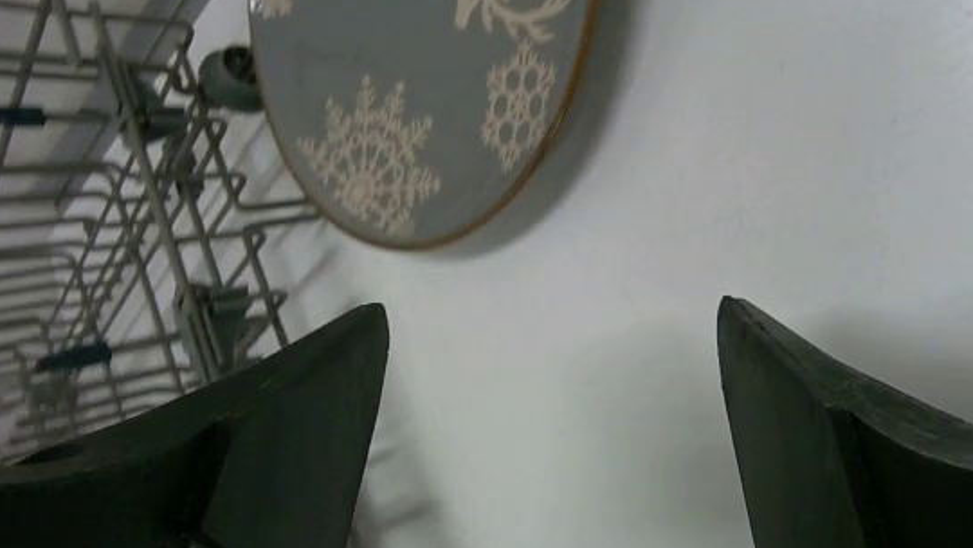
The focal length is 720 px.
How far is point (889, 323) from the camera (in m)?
0.177
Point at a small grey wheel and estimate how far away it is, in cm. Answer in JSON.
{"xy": [226, 69], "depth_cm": 33.4}
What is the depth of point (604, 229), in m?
0.234
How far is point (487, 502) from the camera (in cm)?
28.4
